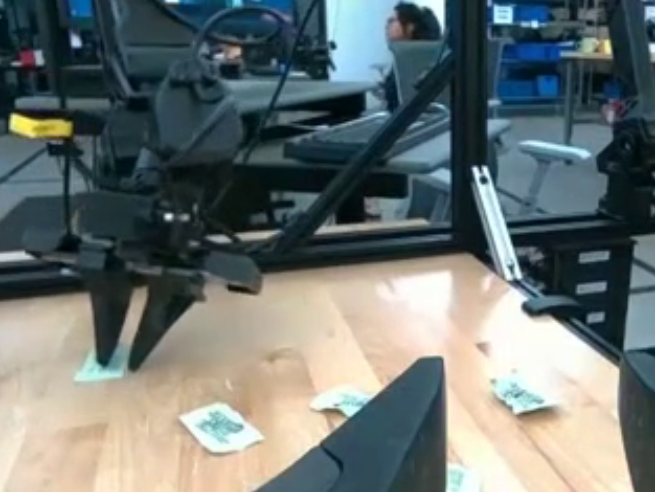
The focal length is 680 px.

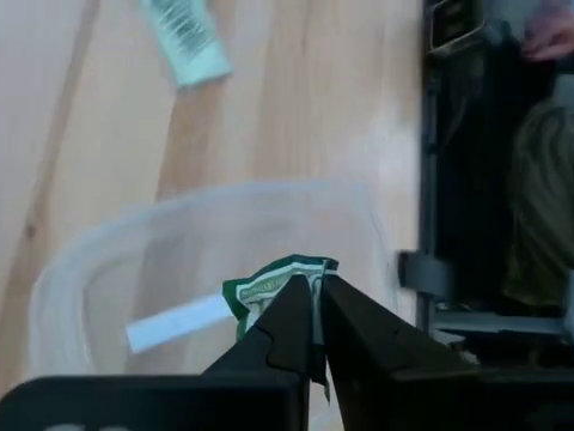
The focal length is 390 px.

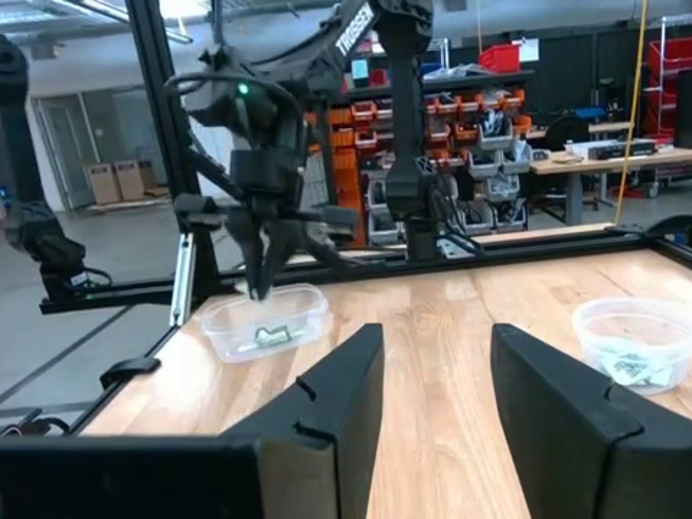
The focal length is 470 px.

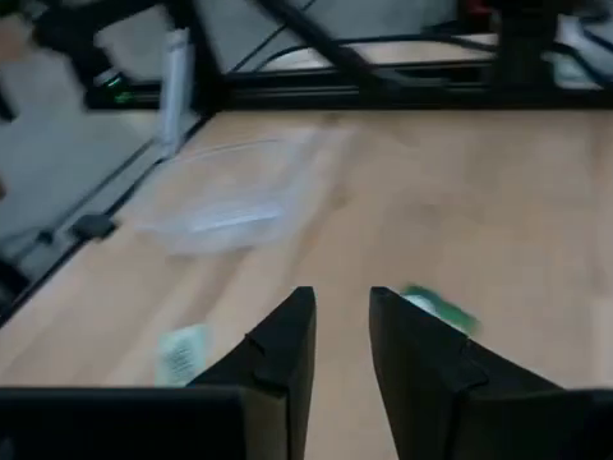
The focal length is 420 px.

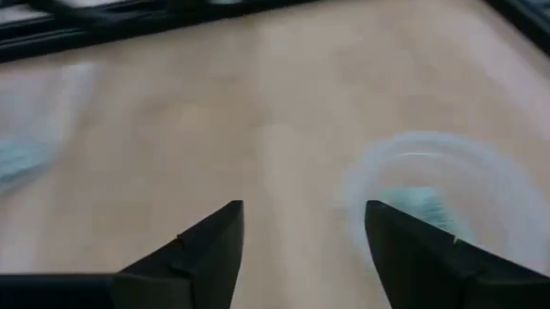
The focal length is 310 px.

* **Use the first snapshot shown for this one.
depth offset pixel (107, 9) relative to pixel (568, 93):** -166.4 inches
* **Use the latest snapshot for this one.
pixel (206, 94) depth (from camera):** 12.3 inches
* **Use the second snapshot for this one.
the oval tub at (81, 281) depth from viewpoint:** 6.2 inches
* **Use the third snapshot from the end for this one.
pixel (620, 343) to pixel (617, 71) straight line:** 155.5 inches
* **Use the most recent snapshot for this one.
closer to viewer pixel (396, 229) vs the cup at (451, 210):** pixel (396, 229)
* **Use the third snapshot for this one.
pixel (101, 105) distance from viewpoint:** 197.0 inches
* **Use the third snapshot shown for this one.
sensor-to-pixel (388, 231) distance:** 94.8 inches
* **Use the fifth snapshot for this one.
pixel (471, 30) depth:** 12.7 inches
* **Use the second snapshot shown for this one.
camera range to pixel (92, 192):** 6.5 inches
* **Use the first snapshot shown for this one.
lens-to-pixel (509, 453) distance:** 16.2 inches
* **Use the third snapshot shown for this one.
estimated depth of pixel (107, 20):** 187.6 inches
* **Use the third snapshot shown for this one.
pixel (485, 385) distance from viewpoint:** 16.5 inches
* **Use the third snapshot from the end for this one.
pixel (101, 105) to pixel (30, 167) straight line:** 193.0 inches
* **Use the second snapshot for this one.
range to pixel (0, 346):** 5.5 inches
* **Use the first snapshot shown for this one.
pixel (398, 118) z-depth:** 30.9 inches
